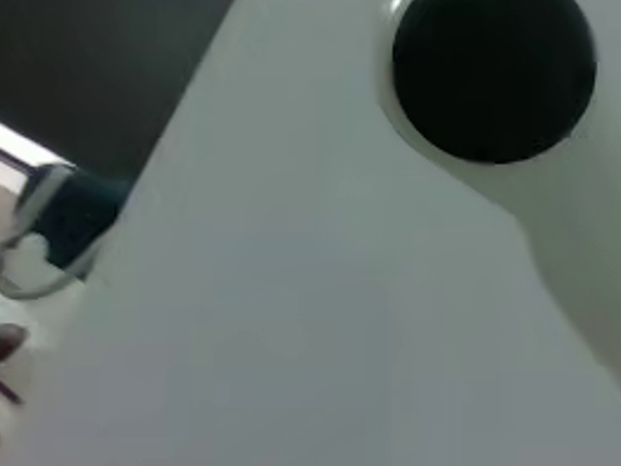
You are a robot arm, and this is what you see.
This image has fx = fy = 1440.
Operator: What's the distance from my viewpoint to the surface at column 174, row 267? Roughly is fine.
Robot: It's roughly 74 centimeters from the lens.
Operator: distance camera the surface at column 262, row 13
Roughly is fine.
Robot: It's roughly 73 centimeters from the lens.
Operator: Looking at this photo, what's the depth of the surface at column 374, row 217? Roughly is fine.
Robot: Roughly 72 centimeters.
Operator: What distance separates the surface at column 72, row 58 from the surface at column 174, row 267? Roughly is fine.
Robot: Roughly 324 centimeters in a straight line.
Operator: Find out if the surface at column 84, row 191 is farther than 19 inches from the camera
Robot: Yes.
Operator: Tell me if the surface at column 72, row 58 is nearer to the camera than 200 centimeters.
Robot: No.
